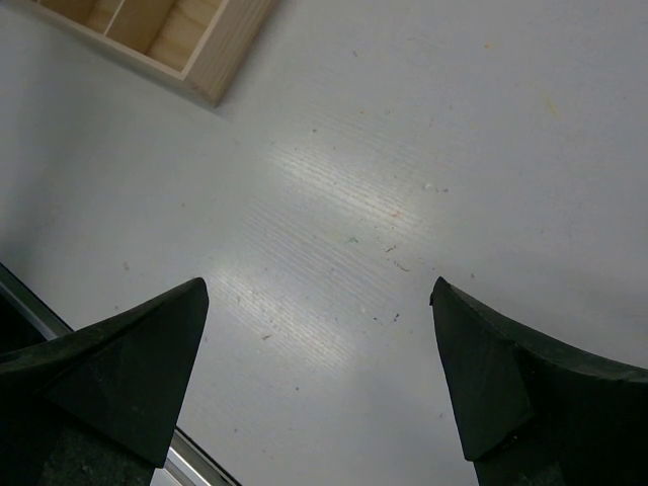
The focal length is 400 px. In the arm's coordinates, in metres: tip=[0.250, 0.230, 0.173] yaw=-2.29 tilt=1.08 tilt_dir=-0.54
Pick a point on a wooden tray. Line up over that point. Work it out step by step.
Wooden tray: pixel (185, 27)
Spot straight below the gripper: (395, 302)
Error right in the image ≈ -0.204 m
Error up in the image ≈ 0.275 m
Image right, in the arm's axes = (cos(yaw), sin(yaw)) = (cos(-2.29), sin(-2.29)) = (-0.659, -0.752)
Image up, in the arm's axes = (-sin(yaw), cos(yaw)) = (0.752, -0.659)
Move = error right * image right + error up * image up = -0.204 * (-0.659, -0.752) + 0.275 * (0.752, -0.659) = (0.341, -0.028) m
Target = tip + move = (0.250, 0.230) + (0.341, -0.028) = (0.591, 0.202) m
Length of the move = sqrt(0.341^2 + (-0.028)^2) = 0.342 m
Lined up to begin with (within 0.02 m)? 0.342 >= 0.02, so no
